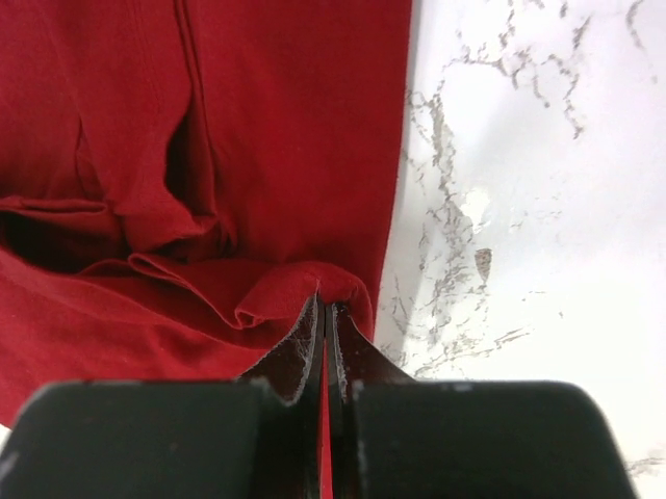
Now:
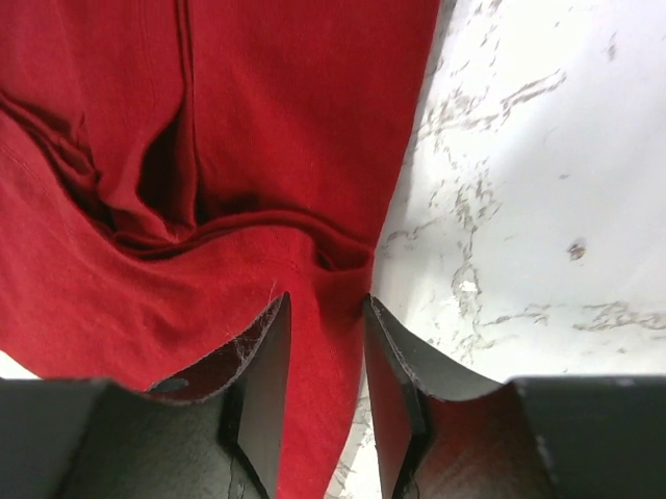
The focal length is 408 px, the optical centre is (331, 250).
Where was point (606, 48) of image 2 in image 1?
[556, 313]
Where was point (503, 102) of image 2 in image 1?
[495, 341]
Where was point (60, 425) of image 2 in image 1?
on the gripper
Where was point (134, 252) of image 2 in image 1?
moved
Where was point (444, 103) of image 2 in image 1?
[455, 342]
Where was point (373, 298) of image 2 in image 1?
on the gripper
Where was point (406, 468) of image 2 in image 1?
on the gripper
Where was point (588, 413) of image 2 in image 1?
on the gripper
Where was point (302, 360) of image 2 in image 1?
out of view
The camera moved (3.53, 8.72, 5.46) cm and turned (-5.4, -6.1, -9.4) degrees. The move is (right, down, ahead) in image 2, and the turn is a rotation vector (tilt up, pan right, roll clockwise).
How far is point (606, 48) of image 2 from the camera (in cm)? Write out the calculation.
In image 1: (556, 313)
Lens distortion: small
Corrected for the turn = (556, 313) rotated by (5.4, 6.1, 9.4) degrees = (601, 318)
Disparity in y = 318 - 48 = 270 px
Pixels from centre = 318 - 250 = 68 px
Depth = (focal length * move down - pixels from centre * move ahead) / disparity = (408 * 8.72 - 68 * 5.46) / 270 = (3557.76 - 371.28) / 270 = 3186.48 / 270 = 11.8 cm
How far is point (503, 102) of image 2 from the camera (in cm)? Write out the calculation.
In image 1: (495, 341)
Lens distortion: small
Corrected for the turn = (495, 341) rotated by (5.4, 6.1, 9.4) degrees = (529, 335)
Disparity in y = 335 - 102 = 233 px
Pixels from centre = 335 - 250 = 85 px
Depth = (focal length * move down - pixels from centre * move ahead) / disparity = (408 * 8.72 - 85 * 5.46) / 233 = (3557.76 - 464.1) / 233 = 3093.66 / 233 = 13.3 cm
